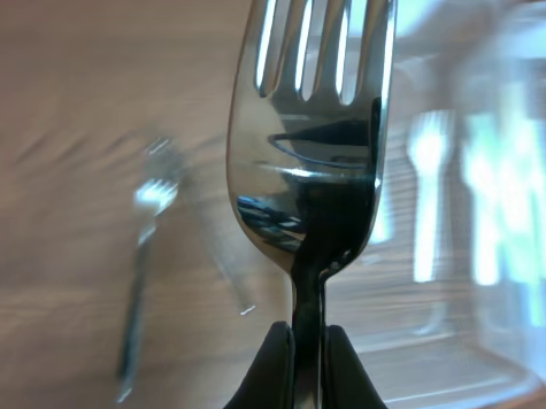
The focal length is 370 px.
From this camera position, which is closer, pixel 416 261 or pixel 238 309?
pixel 238 309

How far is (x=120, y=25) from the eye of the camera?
1.097 feet

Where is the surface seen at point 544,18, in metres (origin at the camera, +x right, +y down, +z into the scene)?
(0.231, -0.159, 0.294)

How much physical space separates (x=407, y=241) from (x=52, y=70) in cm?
34.7

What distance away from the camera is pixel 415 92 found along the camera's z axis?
1.205 feet

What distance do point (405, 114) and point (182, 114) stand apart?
21.4 centimetres

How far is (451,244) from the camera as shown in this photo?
0.363 metres

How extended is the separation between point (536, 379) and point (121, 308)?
1.374 ft

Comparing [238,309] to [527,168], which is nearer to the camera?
[238,309]

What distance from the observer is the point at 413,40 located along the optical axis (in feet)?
1.148

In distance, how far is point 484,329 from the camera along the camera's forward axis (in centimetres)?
36.1

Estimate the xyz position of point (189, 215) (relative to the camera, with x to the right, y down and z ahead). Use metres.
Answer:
(-0.071, 0.009, 0.330)

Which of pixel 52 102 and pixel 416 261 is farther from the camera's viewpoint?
pixel 416 261

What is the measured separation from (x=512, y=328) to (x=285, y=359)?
0.393m

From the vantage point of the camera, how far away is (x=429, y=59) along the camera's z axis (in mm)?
370

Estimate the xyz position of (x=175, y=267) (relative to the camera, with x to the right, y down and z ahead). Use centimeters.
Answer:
(-8.2, 5.3, 32.6)

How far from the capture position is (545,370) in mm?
368

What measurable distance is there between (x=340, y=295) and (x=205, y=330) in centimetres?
12.4

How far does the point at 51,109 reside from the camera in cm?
32.2

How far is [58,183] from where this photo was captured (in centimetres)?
31.8

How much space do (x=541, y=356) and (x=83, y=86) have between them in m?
0.517
